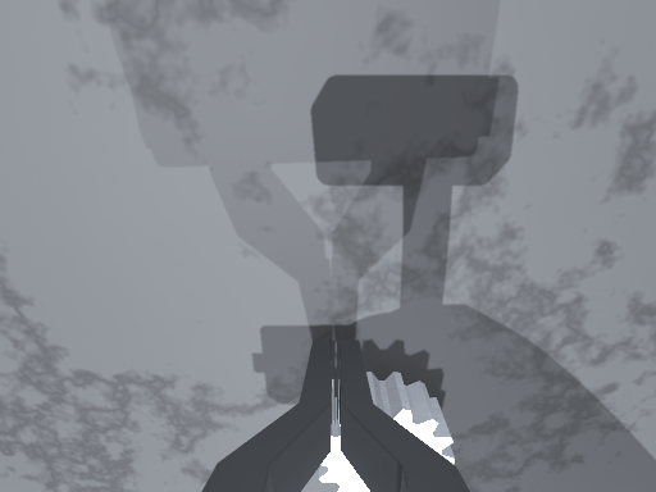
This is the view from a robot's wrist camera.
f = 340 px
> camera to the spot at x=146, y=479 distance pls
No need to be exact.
approximately 6 inches
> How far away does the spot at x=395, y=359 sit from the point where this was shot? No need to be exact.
approximately 5 inches
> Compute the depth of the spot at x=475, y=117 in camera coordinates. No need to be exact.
approximately 4 inches
